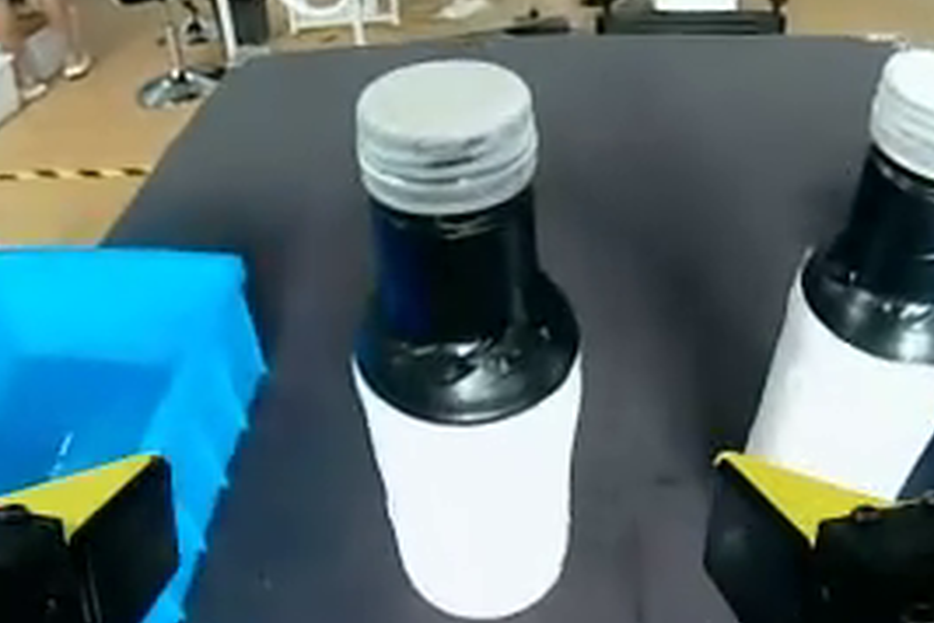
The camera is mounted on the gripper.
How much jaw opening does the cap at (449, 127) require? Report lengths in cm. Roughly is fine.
about 4 cm
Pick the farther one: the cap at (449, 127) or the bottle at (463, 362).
the bottle
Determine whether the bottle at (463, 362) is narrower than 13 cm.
yes
